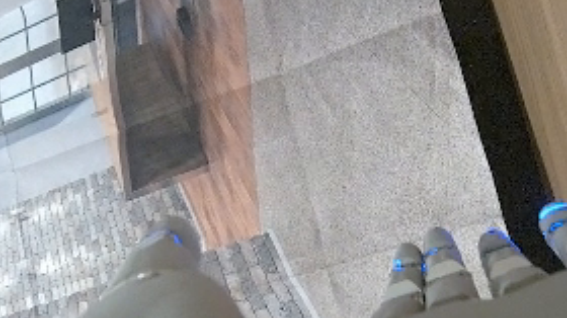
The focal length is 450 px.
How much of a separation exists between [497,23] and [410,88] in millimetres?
130

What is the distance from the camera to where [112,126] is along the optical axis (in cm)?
60.9

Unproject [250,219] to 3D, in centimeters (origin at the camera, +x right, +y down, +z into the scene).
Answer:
(-3.6, 6.6, 52.5)

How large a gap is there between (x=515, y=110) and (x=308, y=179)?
0.797ft

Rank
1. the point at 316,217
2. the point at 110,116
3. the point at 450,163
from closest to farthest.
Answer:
the point at 450,163, the point at 316,217, the point at 110,116

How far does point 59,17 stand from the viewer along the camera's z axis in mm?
664

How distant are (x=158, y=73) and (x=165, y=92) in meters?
0.024

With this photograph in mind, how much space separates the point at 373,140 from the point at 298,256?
0.145 metres

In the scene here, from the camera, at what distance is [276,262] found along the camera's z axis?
0.507m

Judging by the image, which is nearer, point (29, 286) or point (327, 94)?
point (327, 94)

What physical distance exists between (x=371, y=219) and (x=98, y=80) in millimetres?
399

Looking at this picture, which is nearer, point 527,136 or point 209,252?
point 527,136

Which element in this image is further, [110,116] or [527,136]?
[110,116]

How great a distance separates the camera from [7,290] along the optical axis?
63.3cm

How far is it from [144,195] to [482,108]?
41.6 centimetres

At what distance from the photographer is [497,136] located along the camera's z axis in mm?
480

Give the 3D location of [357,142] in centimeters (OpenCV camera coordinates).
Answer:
(8.5, -1.5, 49.4)

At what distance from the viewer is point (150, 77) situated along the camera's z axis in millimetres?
599

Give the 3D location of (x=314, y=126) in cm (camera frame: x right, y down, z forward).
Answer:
(3.9, -3.3, 51.3)

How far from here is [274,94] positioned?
536 mm

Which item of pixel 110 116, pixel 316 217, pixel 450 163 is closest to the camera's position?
pixel 450 163

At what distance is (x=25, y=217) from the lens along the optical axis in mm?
638

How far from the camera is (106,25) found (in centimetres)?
63.5
